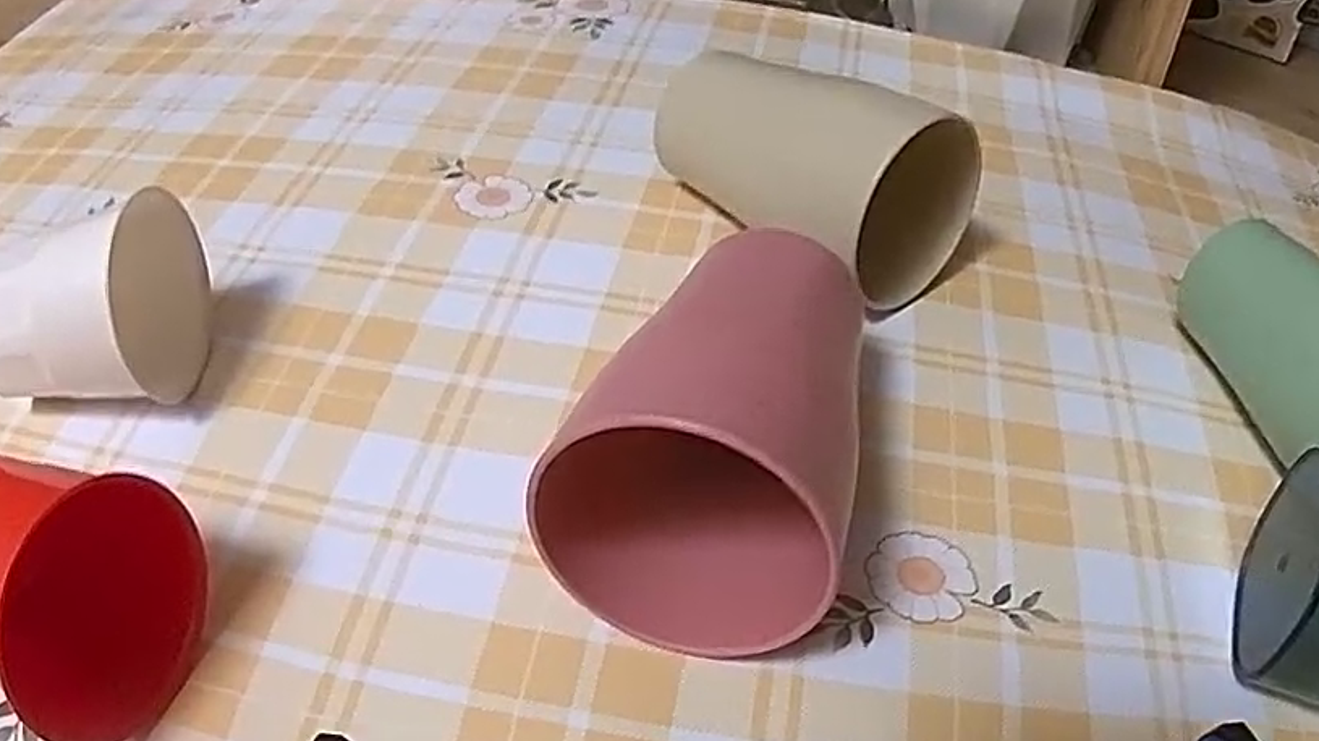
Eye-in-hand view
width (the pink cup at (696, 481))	6.3 cm
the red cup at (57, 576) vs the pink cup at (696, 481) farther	the pink cup
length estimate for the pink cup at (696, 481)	11.1 cm
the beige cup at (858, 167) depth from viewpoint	29.2 cm
